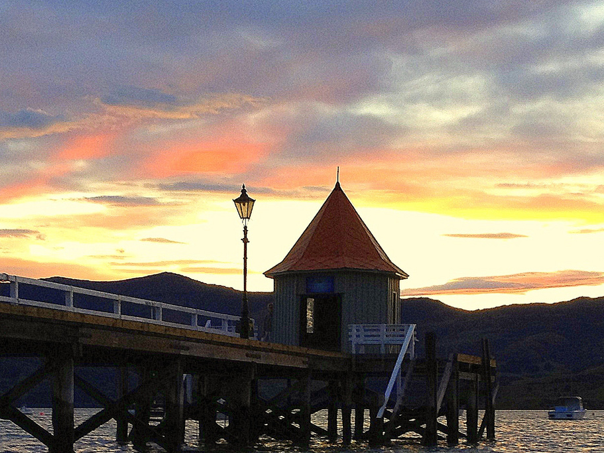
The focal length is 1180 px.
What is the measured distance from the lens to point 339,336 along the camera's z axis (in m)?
44.5

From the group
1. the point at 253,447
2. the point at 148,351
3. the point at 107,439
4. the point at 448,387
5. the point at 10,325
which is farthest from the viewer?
the point at 107,439

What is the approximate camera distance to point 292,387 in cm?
4097

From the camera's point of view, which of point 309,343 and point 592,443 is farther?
point 592,443

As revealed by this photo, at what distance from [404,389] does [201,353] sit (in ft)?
34.2

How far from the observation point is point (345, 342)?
43680 mm

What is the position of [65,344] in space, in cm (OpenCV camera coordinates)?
(-558, 278, 2753)

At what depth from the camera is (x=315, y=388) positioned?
57925 mm

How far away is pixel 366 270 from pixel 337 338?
9.45 ft

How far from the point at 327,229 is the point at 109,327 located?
18511mm

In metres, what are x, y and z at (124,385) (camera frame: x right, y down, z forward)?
(-6.37, 5.72, 42.03)

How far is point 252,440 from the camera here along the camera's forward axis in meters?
38.0

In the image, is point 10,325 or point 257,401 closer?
point 10,325

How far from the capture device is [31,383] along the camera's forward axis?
28181 millimetres

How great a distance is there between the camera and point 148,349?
30334mm

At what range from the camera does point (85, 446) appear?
46.7 meters

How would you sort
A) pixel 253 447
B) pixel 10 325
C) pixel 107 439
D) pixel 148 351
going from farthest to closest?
1. pixel 107 439
2. pixel 253 447
3. pixel 148 351
4. pixel 10 325

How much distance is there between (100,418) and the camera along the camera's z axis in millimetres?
31444

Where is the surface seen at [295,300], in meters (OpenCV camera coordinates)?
(-0.26, 2.86, 45.12)

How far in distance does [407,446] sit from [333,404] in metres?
3.68

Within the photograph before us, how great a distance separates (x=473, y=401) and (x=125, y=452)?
15.7 m

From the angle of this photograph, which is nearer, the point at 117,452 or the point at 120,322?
the point at 120,322

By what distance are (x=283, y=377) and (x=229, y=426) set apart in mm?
3361
